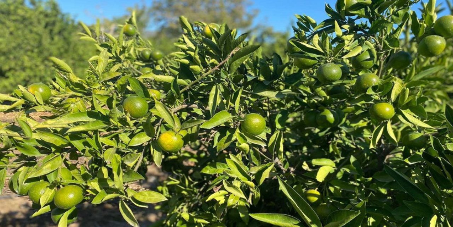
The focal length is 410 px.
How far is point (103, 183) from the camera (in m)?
0.744
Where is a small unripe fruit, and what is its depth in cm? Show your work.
Position in the image: (431, 45)
Opposite edges: (418, 50), (445, 42)
Size in pixels = sqrt((445 - 418)^2 + (50 - 42)^2) = 28 px
Actual size ≈ 5.9 cm
Depth = focal length * actual size / size in pixels = 410 * 5.9 / 28 = 86.4 cm
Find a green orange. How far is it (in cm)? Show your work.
Position in the image: (68, 197)
Opposite edges: (53, 203), (82, 190)
Size in pixels = sqrt((82 - 53)^2 + (203 - 190)^2) = 32 px
Actual size ≈ 5.7 cm
Depth = focal length * actual size / size in pixels = 410 * 5.7 / 32 = 73.0 cm
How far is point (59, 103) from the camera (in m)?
0.910
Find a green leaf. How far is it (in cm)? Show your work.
Position in the image: (74, 118)
Opposite edges: (36, 126), (107, 117)
Size in pixels = sqrt((107 - 36)^2 + (126 - 117)^2) = 72 px
Actual size ≈ 13.3 cm
Depth = focal length * actual size / size in pixels = 410 * 13.3 / 72 = 75.7 cm
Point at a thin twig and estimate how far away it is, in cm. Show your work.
Position in the image: (210, 71)
Opposite edges: (179, 92), (239, 49)
Size in pixels = sqrt((239 - 179)^2 + (92 - 49)^2) = 74 px
Actual size ≈ 14.5 cm
Depth = focal length * actual size / size in pixels = 410 * 14.5 / 74 = 80.3 cm
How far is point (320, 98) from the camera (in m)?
0.950
